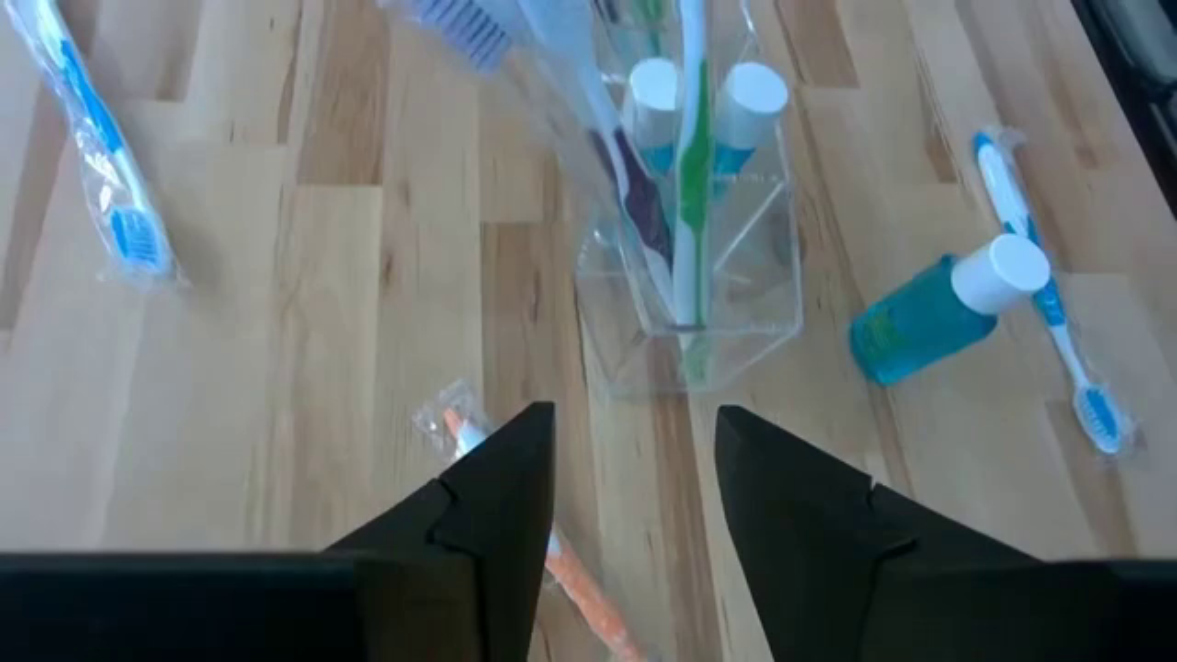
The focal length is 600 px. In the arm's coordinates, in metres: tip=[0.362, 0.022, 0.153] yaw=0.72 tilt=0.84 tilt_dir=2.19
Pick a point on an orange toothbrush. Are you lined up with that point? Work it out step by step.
Orange toothbrush: pixel (585, 598)
Where the gripper would land if lowered straight down: (576, 551)
Error right in the image ~ 0.005 m
Error up in the image ~ -0.017 m
Image right, in the arm's axes = (cos(yaw), sin(yaw)) = (cos(0.72), sin(0.72)) = (0.752, 0.659)
Image up, in the arm's axes = (-sin(yaw), cos(yaw)) = (-0.659, 0.752)
Move = error right * image right + error up * image up = 0.005 * (0.752, 0.659) + (-0.017) * (-0.659, 0.752) = (0.015, -0.009) m
Target = tip + move = (0.362, 0.022) + (0.015, -0.009) = (0.377, 0.013) m
Distance to move = sqrt(0.015**2 + (-0.009)**2) = 0.017 m
Lined up (within 0.02 m)? 0.017 < 0.02, so yes
